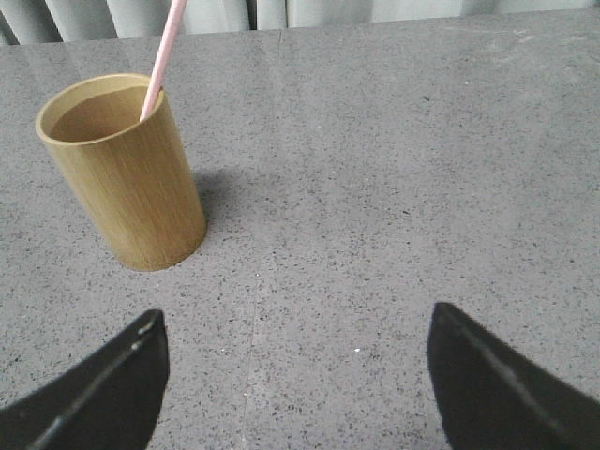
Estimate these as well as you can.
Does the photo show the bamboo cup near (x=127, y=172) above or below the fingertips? above
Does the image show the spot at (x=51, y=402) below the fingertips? yes
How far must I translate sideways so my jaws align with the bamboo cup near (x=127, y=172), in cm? 11 to the left
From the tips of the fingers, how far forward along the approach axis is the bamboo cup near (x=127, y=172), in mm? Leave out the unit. 182
